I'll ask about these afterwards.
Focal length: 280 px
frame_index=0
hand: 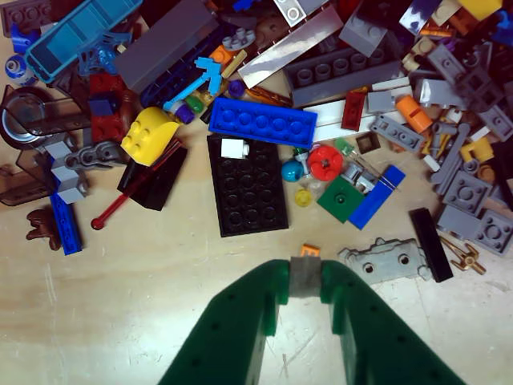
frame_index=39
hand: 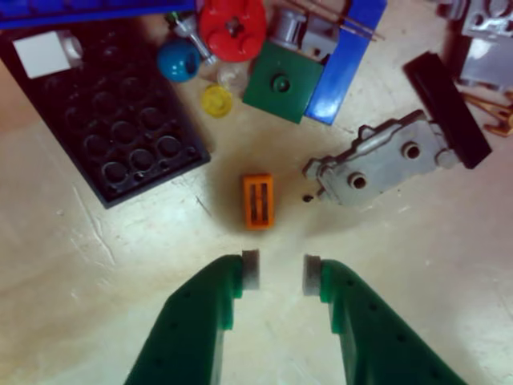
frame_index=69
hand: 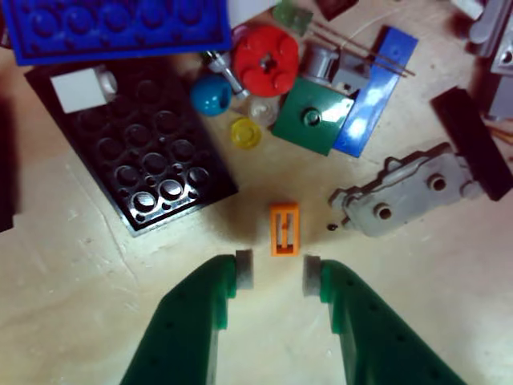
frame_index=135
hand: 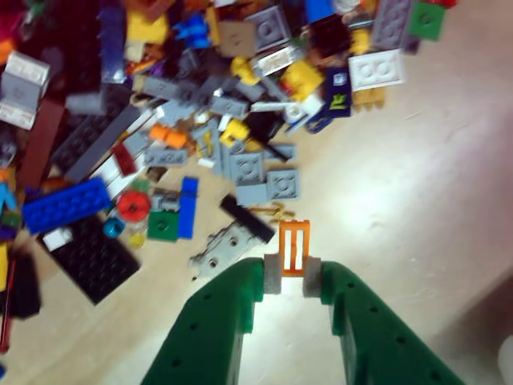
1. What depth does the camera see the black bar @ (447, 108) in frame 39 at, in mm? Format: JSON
{"estimate_mm": 97}
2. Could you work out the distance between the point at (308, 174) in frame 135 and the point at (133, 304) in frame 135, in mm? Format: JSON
{"estimate_mm": 150}
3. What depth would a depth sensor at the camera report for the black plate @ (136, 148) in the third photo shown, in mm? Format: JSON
{"estimate_mm": 105}
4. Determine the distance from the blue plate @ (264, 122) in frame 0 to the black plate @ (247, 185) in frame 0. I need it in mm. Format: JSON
{"estimate_mm": 45}
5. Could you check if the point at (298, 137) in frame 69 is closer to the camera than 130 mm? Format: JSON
{"estimate": true}
